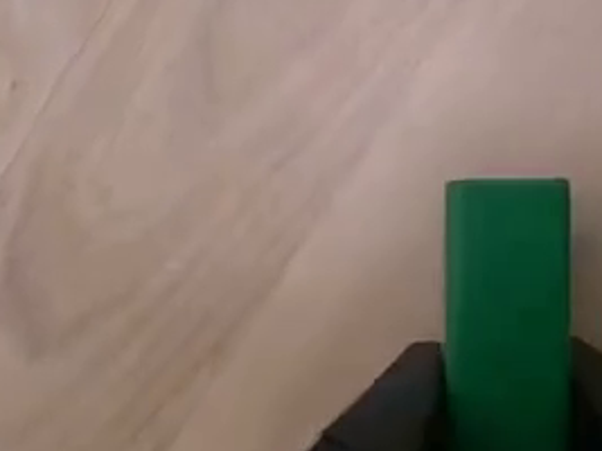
Now find how far pixel column 456, row 429 is from the green block @ column 503, row 359. (in millimeters) Leave out the unit.

10

How far apart, point to point, are pixel column 567, row 73 and pixel column 585, row 449? (in millimeters) Leave out the unit.

54

Compute the norm of the vector from pixel column 476, row 145 to pixel column 312, row 368. (in millimeters) Leave out the unit.

42

what is distance of the green block @ column 503, row 359 to the camera
(in millimeters) Leave out the unit.

82

